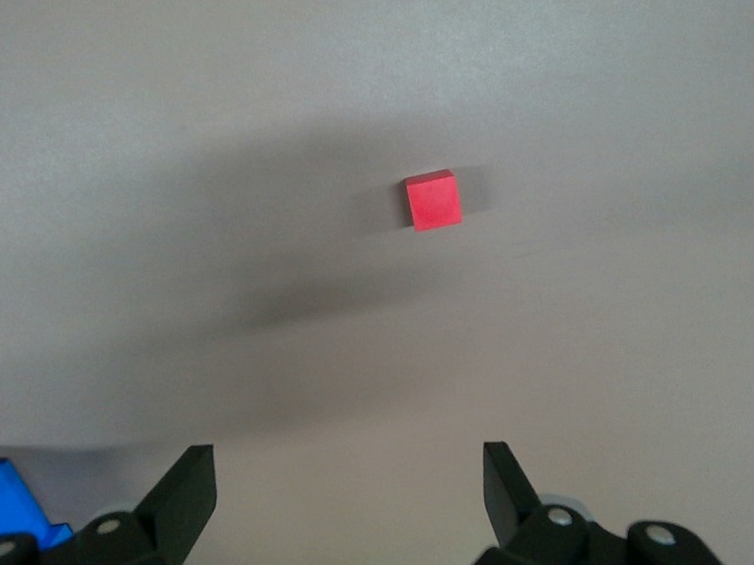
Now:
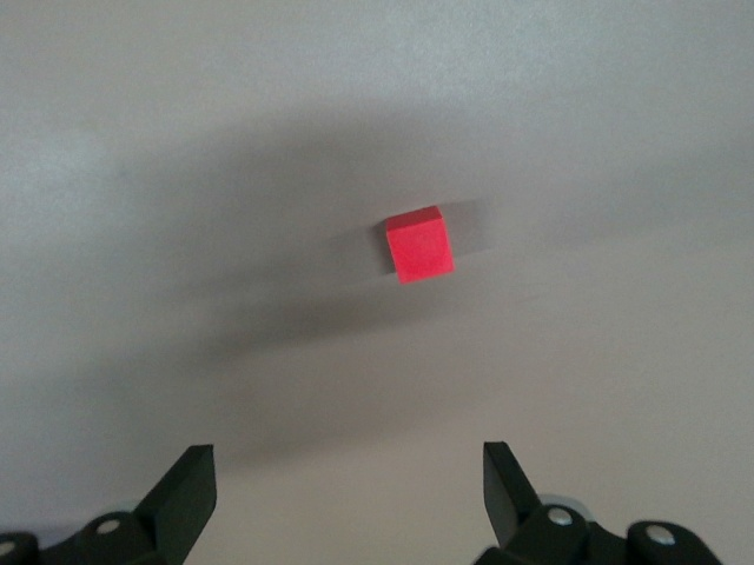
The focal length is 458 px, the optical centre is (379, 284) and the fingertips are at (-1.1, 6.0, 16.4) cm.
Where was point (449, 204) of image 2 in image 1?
[459, 168]
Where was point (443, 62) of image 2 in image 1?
[460, 47]
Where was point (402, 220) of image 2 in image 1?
[419, 179]
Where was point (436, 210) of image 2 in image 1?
[448, 171]
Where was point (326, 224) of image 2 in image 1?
[353, 181]
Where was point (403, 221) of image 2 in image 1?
[420, 180]
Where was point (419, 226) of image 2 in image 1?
[434, 182]
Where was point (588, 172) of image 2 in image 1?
[580, 146]
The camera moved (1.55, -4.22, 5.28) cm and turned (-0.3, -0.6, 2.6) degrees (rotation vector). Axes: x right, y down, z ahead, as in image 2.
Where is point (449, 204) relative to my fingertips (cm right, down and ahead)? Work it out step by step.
Match in image 1: (459, 168)
Lens distortion: small
Without the rotation = (459, 168) rotated by (0.3, 0.6, -2.6) degrees = (459, 162)
Parallax in y = 162 - 204 = -42 px
Pixels from centre = 162 - 284 = -122 px
Depth = (focal length · move down - pixels from centre · move ahead) / parallax = (458 · (-4.22) - (-122) · 5.28) / (-42) = (-1932.76 - (-644.16)) / (-42) = -1288.6 / (-42) = 30.7 cm
Right of the camera = (x - centre x) · depth / focal length = (449 - 379) · 30.7 / 458 = 4.7 cm
Down from the camera = (y - centre y) · depth / focal length = (204 - 284) · 30.7 / 458 = -5.4 cm
From the fingertips = (right, down, depth) - fingertips = (4.7, -5.4, 30.7) - (-1.1, 6.0, 16.4) = (5.8, -11.4, 14.3) cm
If I closed now, would that point be between the fingertips? no
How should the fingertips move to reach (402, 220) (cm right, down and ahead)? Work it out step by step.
Match in image 1: (419, 179)
Lens distortion: small
Without the rotation = (419, 179) rotated by (0.3, 0.6, -2.6) degrees = (419, 175)
Parallax in y = 175 - 220 = -45 px
Pixels from centre = 175 - 284 = -109 px
Depth = (focal length · move down - pixels from centre · move ahead) / parallax = (458 · (-4.22) - (-109) · 5.28) / (-45) = (-1932.76 - (-575.52)) / (-45) = -1357.24 / (-45) = 30.2 cm
Right of the camera = (x - centre x) · depth / focal length = (402 - 379) · 30.2 / 458 = 1.5 cm
Down from the camera = (y - centre y) · depth / focal length = (220 - 284) · 30.2 / 458 = -4.2 cm
From the fingertips = (right, down, depth) - fingertips = (1.5, -4.2, 30.2) - (-1.1, 6.0, 16.4) = (2.6, -10.2, 13.8) cm
If I closed now, would that point be between the fingertips? no
